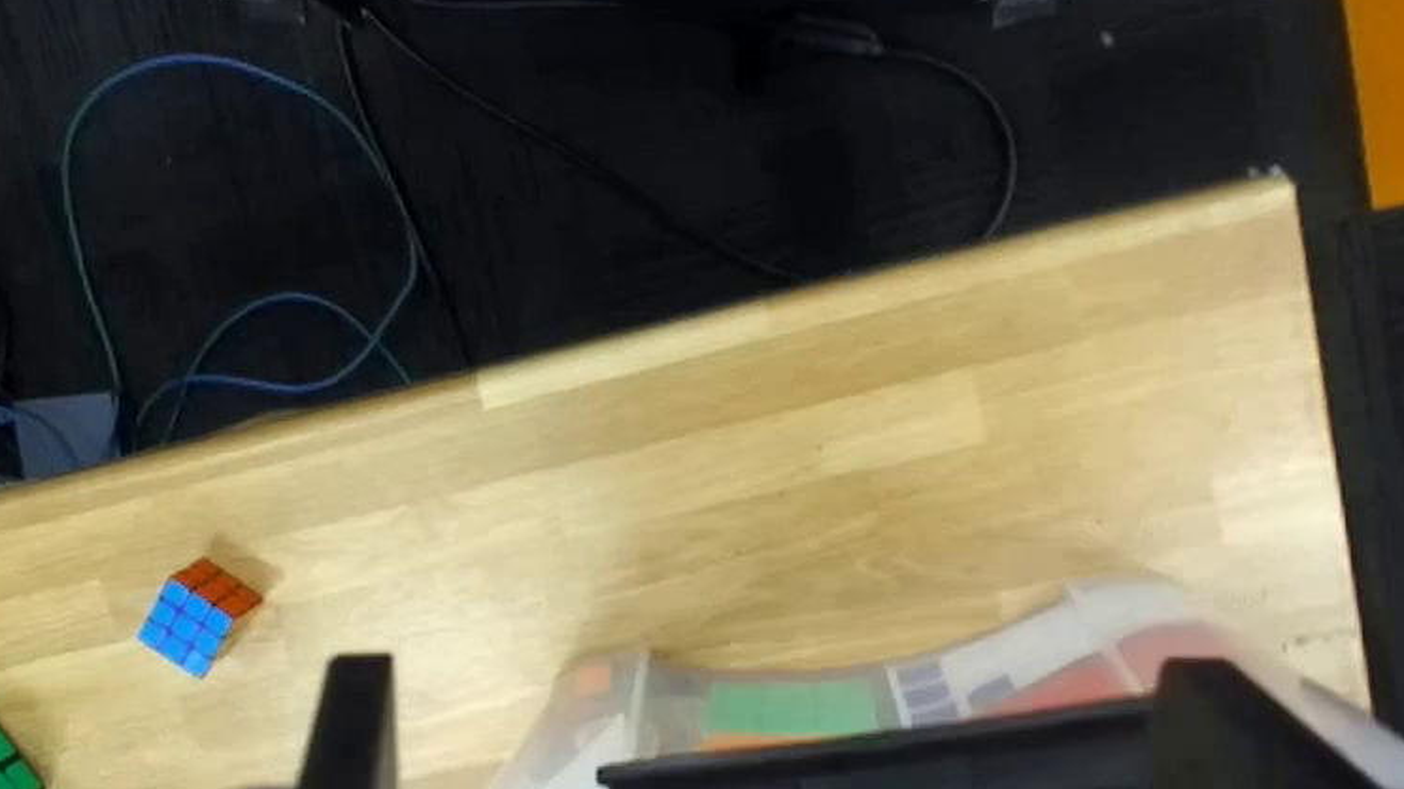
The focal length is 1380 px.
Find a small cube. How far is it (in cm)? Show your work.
Position in the image: (204, 604)
Endpoints: (164, 657), (227, 573)
Span in the image = √((227 - 164)² + (657 - 573)²) = 105 px
Real span ≈ 3.9 cm
Depth = focal length × real span / span in the image = 1380 × 3.9 / 105 = 51.3 cm
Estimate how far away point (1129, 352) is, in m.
0.463
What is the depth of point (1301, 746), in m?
0.134
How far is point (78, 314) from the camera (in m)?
1.304
